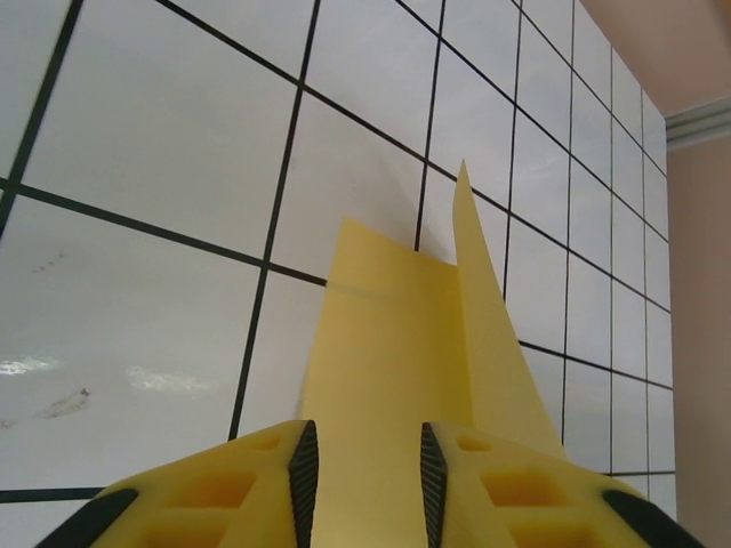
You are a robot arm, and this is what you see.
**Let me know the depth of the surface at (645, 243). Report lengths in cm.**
56.5 cm

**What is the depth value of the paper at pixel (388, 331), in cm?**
26.2 cm

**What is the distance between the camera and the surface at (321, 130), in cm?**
24.5 cm

